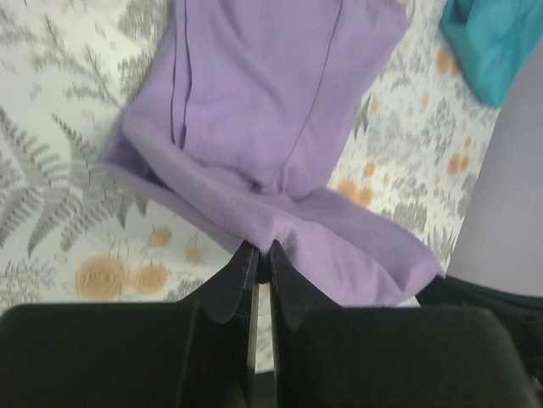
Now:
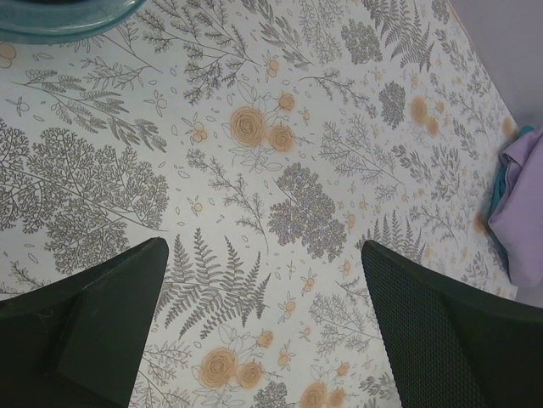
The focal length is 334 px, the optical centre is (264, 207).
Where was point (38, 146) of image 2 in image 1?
out of view
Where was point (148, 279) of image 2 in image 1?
on the gripper
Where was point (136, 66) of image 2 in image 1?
out of view
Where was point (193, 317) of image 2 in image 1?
[42, 227]
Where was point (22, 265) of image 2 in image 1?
out of view
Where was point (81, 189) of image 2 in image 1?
out of view
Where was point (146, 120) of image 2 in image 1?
out of view
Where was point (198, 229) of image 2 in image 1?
[1, 111]
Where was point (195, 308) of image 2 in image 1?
[41, 217]
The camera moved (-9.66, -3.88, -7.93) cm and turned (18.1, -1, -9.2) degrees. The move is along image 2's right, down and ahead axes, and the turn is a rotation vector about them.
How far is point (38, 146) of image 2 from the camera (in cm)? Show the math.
Match in image 1: out of view, so can't triangulate
Depth ≈ 23.5 cm
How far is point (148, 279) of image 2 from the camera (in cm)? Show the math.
Match in image 1: it moves with the camera, so can't triangulate
Depth ≈ 12.8 cm
